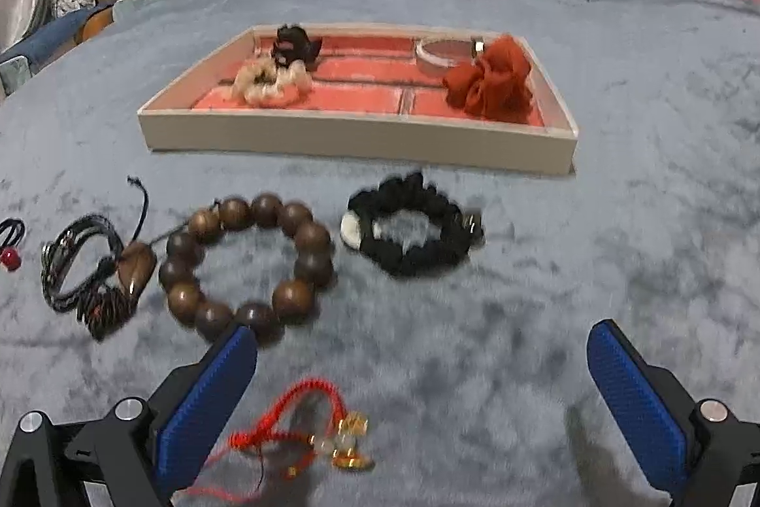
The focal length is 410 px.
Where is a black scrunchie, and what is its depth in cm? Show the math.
Location: (402, 193)
Opposite edges: (360, 238), (461, 211)
Size in the image = √((461 - 360)² + (238 - 211)²) = 105 px
True size ≈ 5.6 cm
Distance = focal length × true size / size in the image = 410 × 5.6 / 105 = 21.9 cm
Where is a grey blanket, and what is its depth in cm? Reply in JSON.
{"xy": [746, 207], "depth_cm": 24.7}
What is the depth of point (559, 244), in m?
0.220
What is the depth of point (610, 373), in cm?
9.5
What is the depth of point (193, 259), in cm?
19.0
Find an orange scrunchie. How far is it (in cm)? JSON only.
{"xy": [492, 89], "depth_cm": 30.5}
